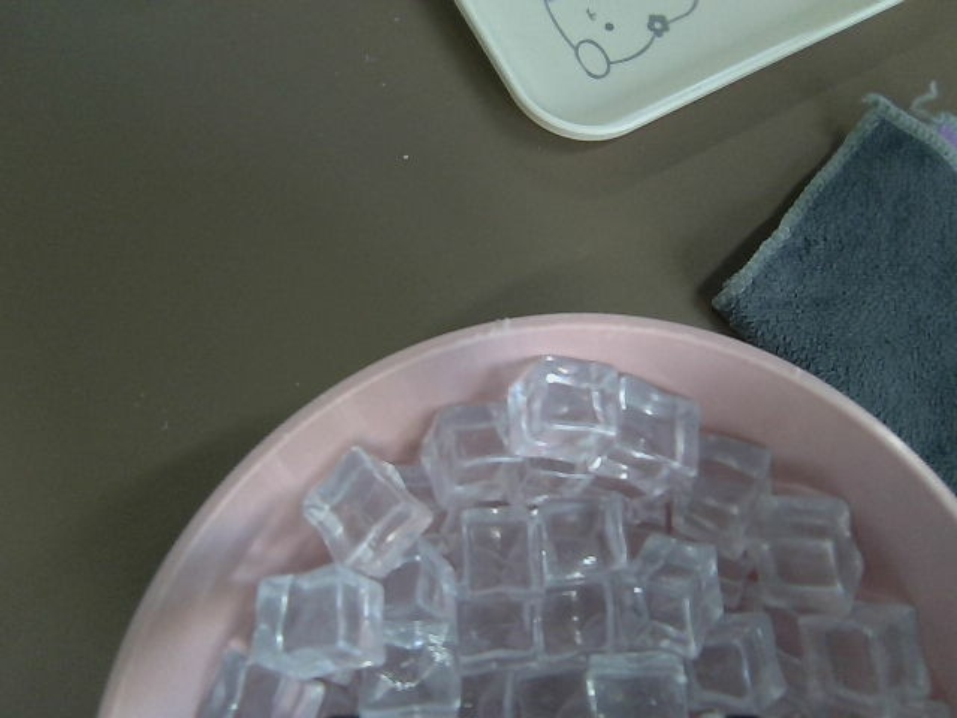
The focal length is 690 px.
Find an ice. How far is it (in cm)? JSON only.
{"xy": [364, 512], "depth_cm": 17.4}
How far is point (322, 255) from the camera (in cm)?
25.9
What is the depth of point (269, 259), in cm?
25.8
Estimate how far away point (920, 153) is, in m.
0.271
